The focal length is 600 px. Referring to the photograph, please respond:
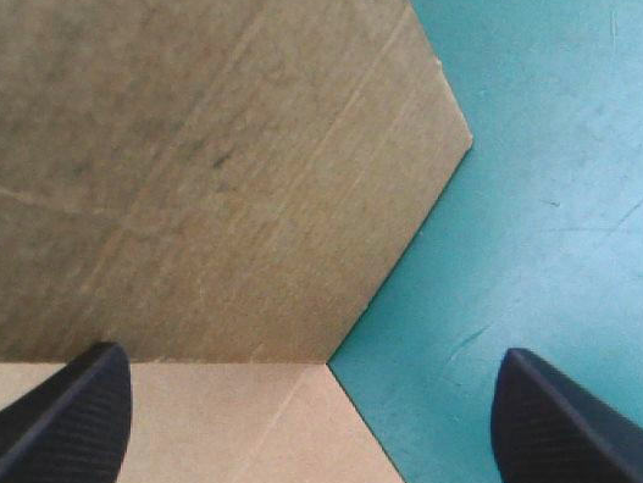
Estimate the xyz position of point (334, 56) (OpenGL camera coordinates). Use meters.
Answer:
(0.003, 0.038, -0.123)

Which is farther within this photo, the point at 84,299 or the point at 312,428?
the point at 312,428

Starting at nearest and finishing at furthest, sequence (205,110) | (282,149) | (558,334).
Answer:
(205,110) → (282,149) → (558,334)

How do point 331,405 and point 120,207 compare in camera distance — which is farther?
point 331,405

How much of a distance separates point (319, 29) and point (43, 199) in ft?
0.191

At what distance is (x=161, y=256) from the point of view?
12.1cm

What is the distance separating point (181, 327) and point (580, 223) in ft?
0.450

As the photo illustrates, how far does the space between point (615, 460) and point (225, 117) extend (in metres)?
0.081

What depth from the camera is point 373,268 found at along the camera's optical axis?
0.700 ft

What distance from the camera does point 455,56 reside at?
0.756ft

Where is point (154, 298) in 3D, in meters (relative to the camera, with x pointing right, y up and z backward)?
(-0.035, -0.012, -0.127)

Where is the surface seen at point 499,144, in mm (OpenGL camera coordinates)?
(64, 35, -219)

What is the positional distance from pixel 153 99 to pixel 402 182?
106 mm

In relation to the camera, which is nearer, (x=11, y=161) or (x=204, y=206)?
(x=11, y=161)

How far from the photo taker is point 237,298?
0.504 feet

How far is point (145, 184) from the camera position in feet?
0.345

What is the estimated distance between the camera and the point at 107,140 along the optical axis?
0.094 m

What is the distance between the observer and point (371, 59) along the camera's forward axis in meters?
0.133

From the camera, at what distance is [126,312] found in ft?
0.403

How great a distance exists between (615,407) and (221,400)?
141mm

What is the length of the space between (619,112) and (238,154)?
0.483 feet

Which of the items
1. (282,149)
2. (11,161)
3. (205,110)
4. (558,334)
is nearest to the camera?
(11,161)

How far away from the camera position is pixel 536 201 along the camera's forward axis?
0.211 metres
